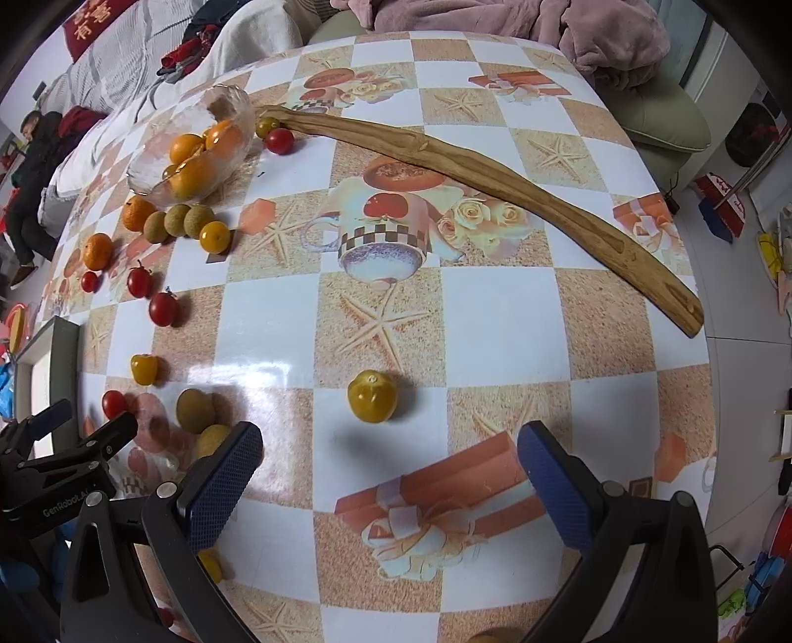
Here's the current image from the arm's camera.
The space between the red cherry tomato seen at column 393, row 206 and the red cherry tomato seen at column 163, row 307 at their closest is 13.4 centimetres.
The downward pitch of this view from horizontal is 72°.
